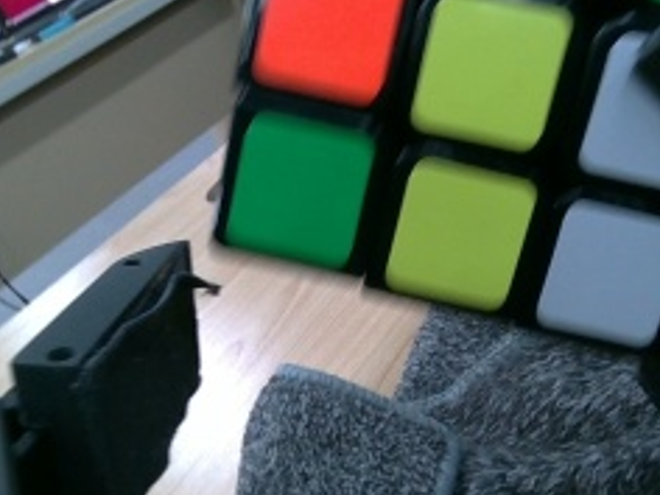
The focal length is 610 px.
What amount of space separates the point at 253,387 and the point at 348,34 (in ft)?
0.743

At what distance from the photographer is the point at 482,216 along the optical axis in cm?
8.4

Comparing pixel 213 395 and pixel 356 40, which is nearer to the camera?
pixel 356 40

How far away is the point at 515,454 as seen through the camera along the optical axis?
0.172 meters

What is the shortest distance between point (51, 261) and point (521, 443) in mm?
1545

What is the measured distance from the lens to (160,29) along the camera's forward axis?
168.7 centimetres

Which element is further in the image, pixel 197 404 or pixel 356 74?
pixel 197 404

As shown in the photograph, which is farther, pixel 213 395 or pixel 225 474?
pixel 213 395

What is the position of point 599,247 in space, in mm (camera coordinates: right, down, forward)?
(37, 0, 82)

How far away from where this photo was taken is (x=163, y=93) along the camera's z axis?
1704mm

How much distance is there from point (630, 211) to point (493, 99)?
0.024 meters

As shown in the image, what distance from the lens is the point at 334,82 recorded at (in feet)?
0.277

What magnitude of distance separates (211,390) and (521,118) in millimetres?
247

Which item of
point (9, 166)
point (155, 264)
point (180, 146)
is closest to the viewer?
point (155, 264)

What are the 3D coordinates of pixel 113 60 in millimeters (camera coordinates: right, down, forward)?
(-555, -481, 1602)

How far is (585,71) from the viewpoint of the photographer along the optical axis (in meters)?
0.079

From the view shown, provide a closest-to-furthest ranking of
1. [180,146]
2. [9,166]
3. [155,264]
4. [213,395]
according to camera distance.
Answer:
[155,264]
[213,395]
[9,166]
[180,146]

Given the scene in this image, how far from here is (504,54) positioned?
80mm

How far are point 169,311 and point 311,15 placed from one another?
4.6 centimetres

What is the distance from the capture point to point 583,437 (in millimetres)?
171

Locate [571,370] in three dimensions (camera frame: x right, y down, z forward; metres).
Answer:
(0.075, 0.038, 0.183)

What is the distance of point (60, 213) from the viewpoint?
1.535 metres

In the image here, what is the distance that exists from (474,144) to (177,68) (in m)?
1.771
